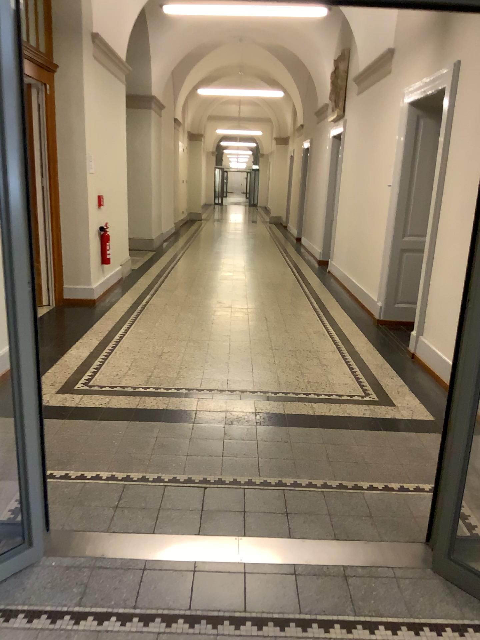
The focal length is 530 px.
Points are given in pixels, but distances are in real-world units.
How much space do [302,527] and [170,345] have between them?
9.19 ft

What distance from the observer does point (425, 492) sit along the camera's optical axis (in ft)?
8.96

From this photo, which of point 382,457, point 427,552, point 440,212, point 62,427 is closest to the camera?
point 427,552

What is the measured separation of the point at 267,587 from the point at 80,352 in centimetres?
312

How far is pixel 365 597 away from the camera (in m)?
2.01

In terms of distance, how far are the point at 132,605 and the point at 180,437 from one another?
4.38 ft

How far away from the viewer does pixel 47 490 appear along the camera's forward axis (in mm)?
2588

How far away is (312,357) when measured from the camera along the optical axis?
15.6ft

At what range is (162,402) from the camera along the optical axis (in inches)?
146

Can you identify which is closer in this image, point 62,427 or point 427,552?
point 427,552

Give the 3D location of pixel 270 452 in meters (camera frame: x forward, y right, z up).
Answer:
(3.08, 0.18, -0.81)

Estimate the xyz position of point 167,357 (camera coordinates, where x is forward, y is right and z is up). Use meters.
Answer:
(4.64, -0.62, -0.39)

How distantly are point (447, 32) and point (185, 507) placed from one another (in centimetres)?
436

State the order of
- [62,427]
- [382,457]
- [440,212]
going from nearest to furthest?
1. [382,457]
2. [62,427]
3. [440,212]

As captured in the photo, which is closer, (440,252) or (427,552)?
(427,552)

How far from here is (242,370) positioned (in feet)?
14.5

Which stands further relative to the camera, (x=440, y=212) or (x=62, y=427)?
(x=440, y=212)

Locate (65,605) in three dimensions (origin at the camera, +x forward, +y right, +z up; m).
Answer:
(1.90, -0.62, -1.05)

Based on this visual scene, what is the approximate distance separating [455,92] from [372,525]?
348 cm

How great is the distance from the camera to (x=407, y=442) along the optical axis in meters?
3.24

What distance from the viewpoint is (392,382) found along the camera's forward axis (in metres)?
4.21

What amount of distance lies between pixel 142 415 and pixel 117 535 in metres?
1.27

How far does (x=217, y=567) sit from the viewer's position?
212 centimetres
